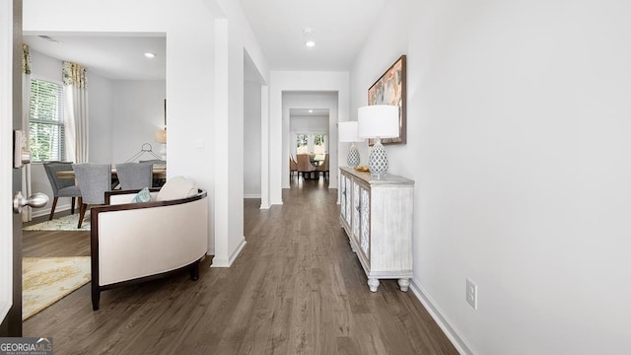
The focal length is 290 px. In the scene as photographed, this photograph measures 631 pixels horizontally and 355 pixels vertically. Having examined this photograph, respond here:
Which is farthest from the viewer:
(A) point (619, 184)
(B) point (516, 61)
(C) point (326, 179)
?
(C) point (326, 179)

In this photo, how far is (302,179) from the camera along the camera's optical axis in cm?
1161

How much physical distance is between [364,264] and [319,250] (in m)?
0.82

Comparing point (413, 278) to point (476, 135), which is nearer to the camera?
point (476, 135)

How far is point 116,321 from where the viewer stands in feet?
5.74

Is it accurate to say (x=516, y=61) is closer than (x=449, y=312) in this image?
Yes

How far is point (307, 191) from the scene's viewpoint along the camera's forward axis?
7.89 metres

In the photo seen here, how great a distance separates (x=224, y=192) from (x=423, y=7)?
2185 millimetres

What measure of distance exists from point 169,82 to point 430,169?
2623 mm

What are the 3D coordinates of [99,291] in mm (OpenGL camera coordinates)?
(-1407, -740, -1902)

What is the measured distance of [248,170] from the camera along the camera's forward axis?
6.88 metres

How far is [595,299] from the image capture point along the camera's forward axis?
81 cm

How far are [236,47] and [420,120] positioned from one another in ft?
6.65

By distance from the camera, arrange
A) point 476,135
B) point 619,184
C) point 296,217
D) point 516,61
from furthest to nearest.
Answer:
point 296,217
point 476,135
point 516,61
point 619,184

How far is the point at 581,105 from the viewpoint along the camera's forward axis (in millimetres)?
847

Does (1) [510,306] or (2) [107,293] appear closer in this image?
(1) [510,306]

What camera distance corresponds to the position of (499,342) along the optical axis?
1.22 m

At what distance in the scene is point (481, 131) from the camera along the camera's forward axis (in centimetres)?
135

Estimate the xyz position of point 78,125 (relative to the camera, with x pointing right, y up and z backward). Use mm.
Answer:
(-4342, 948, -5359)

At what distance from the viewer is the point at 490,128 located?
50.6 inches

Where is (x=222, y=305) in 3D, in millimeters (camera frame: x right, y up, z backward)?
(-626, -858, -1966)

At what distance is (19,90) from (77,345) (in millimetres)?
1513

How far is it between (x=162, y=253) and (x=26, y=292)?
1.00 meters
